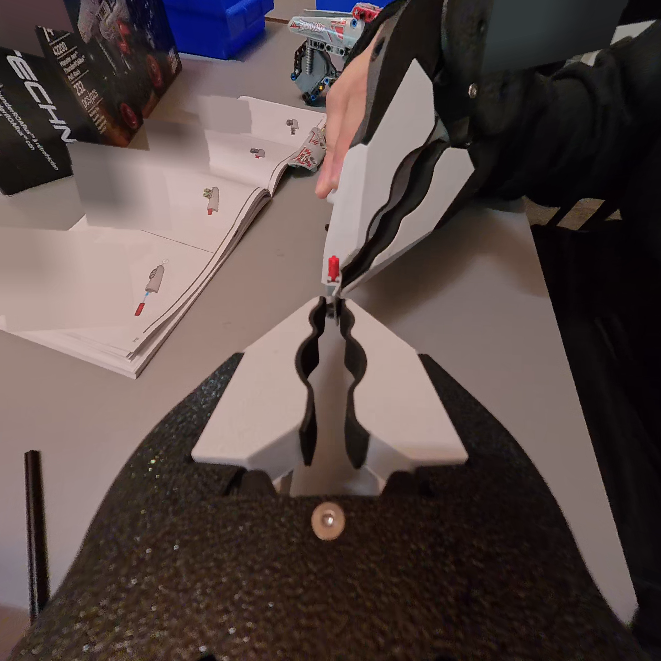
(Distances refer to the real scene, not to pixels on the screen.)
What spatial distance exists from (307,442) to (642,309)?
12.27 inches

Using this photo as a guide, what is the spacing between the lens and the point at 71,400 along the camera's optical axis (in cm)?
16.1

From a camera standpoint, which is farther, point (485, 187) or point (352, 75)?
point (485, 187)

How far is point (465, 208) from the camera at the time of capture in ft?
0.928

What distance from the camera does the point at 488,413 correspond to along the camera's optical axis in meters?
0.075

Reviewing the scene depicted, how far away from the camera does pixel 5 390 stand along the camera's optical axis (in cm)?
16.1

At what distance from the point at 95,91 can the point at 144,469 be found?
14.21 inches

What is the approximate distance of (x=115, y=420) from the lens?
0.156 meters

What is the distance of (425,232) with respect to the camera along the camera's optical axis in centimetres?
15.3

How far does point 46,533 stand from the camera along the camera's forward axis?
0.423 feet

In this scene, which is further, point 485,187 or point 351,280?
point 485,187

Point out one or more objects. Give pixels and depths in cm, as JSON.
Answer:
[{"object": "red pin", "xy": [333, 267], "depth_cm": 13.7}, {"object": "half-built grey model", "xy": [322, 46], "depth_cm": 32.9}, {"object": "dark box", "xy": [89, 71], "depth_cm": 24.6}, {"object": "thin black rod", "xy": [35, 529], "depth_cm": 12.8}, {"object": "open instruction book", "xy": [143, 268], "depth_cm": 21.2}, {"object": "blue bin", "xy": [218, 25], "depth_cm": 40.5}]

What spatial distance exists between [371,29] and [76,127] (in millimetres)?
265

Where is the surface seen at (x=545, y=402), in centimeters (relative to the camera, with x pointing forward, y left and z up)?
(17.9, -13.9, -4.7)

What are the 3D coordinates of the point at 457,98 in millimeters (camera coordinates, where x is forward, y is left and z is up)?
(136, -62, 114)

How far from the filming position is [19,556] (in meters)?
0.124

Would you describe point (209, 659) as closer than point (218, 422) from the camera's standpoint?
Yes

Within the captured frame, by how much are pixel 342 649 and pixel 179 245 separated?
25.1 centimetres
